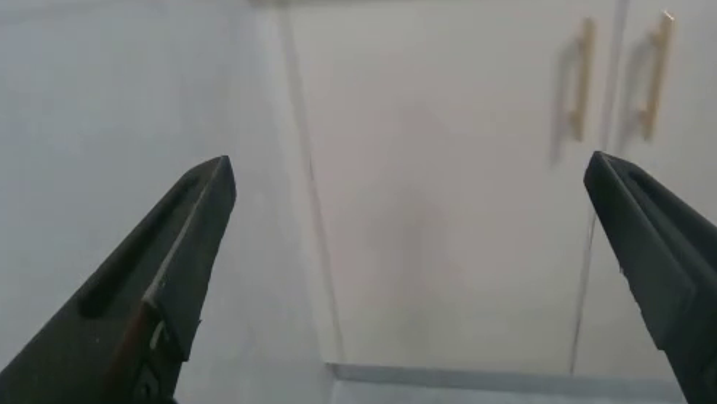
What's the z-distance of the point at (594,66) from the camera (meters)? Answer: approximately 0.56 m
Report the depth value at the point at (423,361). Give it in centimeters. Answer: approximately 86 cm
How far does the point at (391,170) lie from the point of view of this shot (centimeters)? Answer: approximately 68 cm
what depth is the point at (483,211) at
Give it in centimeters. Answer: approximately 68 cm
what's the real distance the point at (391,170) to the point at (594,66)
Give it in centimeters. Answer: approximately 29 cm
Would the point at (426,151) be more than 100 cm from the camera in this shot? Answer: no
